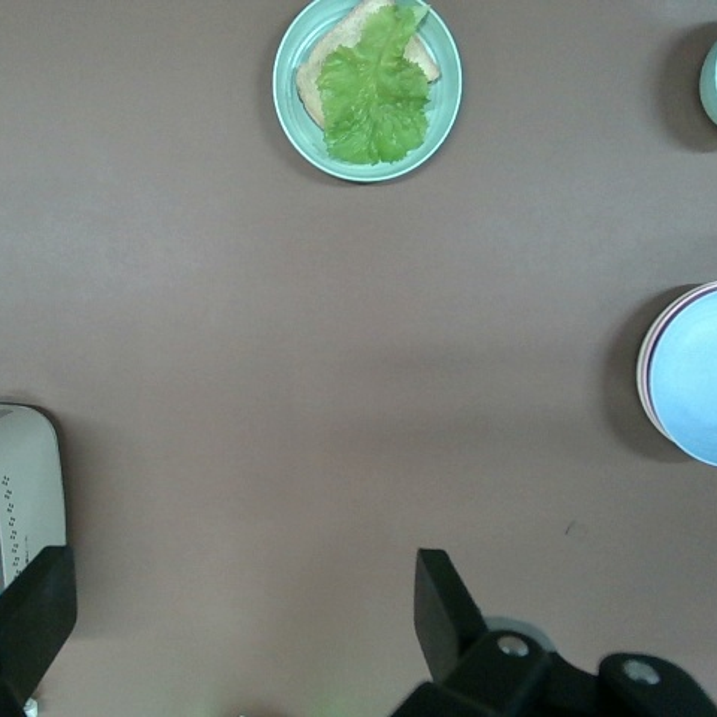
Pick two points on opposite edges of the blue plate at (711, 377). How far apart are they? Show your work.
Physical size ≈ 18.6 cm
Opposite edges: (695, 289), (695, 459)
Size in the image = 459 - 289 = 170 px
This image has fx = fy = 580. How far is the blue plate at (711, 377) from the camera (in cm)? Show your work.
Depth = focal length · physical size / size in the image = 580 · 18.6 / 170 = 63.5 cm
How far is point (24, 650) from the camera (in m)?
0.12
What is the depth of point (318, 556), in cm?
69.1
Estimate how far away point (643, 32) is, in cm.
61.8
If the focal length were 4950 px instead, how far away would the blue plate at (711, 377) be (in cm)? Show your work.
Depth = focal length · physical size / size in the image = 4950 · 18.6 / 170 = 541.6 cm
